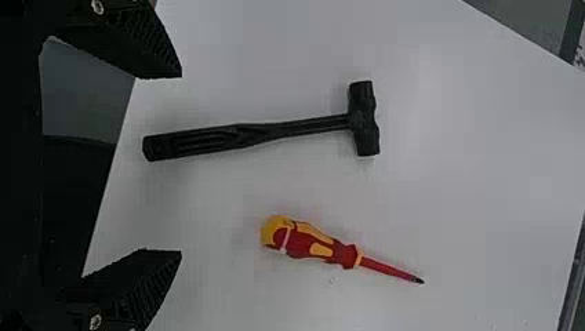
> Could you work out the distance between the surface at (402, 189) and the surface at (235, 182)?
The distance separating the surface at (402, 189) and the surface at (235, 182) is roughly 0.178 m.
> Could you work out the distance between the surface at (280, 237) and the surface at (507, 219)?
The distance separating the surface at (280, 237) and the surface at (507, 219) is roughly 0.310 m.
> Could you work out the distance between the surface at (413, 213) and the surface at (384, 193)?
The distance separating the surface at (413, 213) and the surface at (384, 193) is roughly 0.045 m.
> Is the surface at (413, 213) or the surface at (280, 237) the nearer one?
Between the surface at (413, 213) and the surface at (280, 237), the lens is nearest to the surface at (280, 237).
> Which sits in front relative to the camera, the surface at (545, 276) or the surface at (384, 193)?
Weighing the surface at (545, 276) against the surface at (384, 193) for camera distance, the nearer is the surface at (384, 193).
